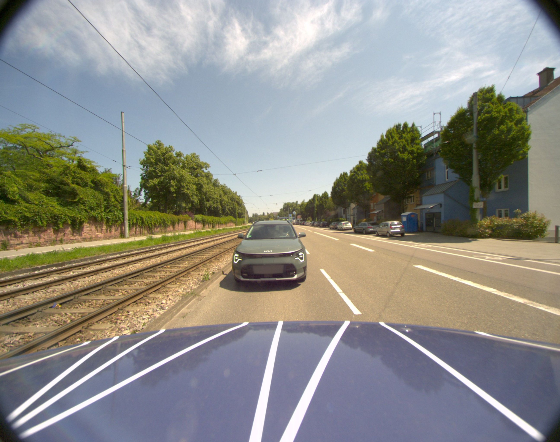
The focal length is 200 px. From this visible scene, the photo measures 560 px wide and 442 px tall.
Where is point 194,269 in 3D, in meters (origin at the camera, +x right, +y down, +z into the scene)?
(-3.00, 1.61, 6.81)

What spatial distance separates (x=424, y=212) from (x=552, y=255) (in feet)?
44.0

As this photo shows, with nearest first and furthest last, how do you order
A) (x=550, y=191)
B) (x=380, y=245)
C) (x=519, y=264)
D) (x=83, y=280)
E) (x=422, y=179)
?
(x=83, y=280)
(x=519, y=264)
(x=380, y=245)
(x=550, y=191)
(x=422, y=179)

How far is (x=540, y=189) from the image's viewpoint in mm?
14355

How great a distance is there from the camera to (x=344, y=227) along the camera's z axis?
33287mm

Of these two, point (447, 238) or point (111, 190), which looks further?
point (111, 190)

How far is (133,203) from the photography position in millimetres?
20913

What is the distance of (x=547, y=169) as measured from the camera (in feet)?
46.9

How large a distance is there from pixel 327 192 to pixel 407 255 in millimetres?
59238

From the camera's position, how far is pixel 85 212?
48.3 feet

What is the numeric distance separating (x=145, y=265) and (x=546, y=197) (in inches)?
1029

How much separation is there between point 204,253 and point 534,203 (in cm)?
2330

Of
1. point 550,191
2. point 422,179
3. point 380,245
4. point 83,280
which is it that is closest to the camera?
point 83,280

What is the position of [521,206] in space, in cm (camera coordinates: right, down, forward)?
(1801, -129, 1475)

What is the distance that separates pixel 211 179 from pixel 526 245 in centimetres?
5057

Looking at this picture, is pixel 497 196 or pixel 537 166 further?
pixel 497 196

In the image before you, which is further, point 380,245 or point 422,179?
point 422,179

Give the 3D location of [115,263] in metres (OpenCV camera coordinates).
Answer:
(-7.45, 1.81, 8.87)

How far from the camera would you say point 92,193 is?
15.6 m

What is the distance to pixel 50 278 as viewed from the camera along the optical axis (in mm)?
6473

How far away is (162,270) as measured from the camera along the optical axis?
7.40m

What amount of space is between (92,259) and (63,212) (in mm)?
7766

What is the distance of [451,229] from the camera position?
16372 millimetres
